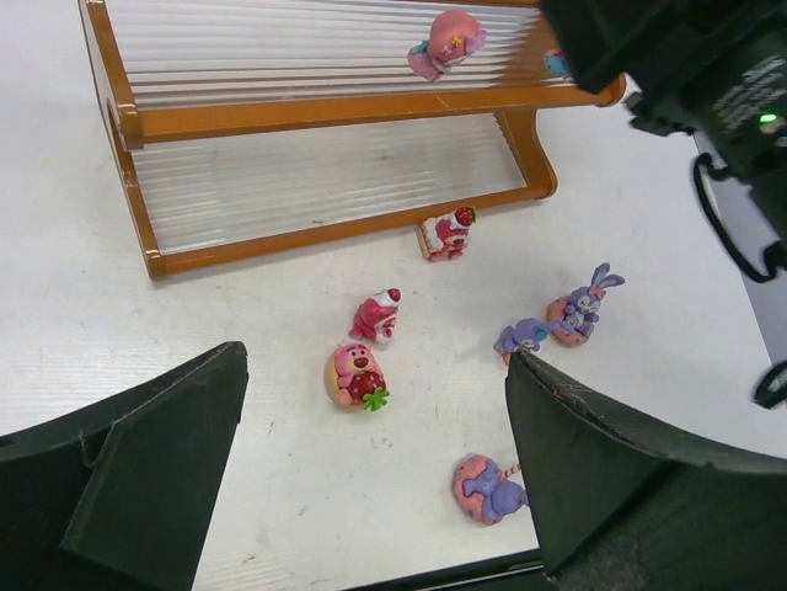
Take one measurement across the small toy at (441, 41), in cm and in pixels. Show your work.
True size ≈ 3.4 cm
Endpoints: (431, 27), (458, 63)
Apparent size = √((458 - 431)² + (63 - 27)²) = 45 px
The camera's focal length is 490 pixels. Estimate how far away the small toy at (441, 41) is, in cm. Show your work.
Distance from the camera = focal length · true size / apparent size = 490 · 3.4 / 45 = 37.0 cm
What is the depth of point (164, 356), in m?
0.410
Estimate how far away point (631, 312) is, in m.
0.652
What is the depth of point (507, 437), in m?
0.515
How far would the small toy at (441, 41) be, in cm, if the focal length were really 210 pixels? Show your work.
Distance from the camera = focal length · true size / apparent size = 210 · 3.4 / 45 = 15.9 cm
